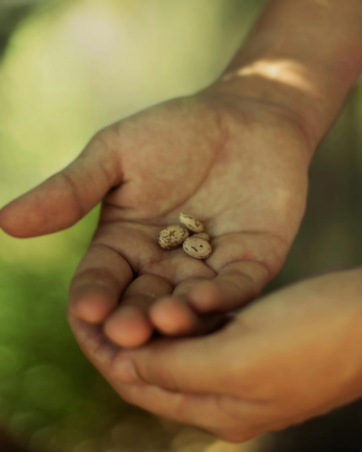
**Question:** How much is the distance from the surface at column 307, row 384 to the small seed located at column 172, row 236?
**Answer:** around 3.5in

**Question:** What's the camera depth reading for the small seed located at column 172, row 236?
**Answer:** around 9.9in

**Question:** Which is nearer to us in this shot, the surface at column 282, row 341 or the surface at column 85, row 370?
**Answer:** the surface at column 282, row 341

**Question:** How far from the camera would you say the surface at column 306, row 318 is?
**Answer:** around 7.2in

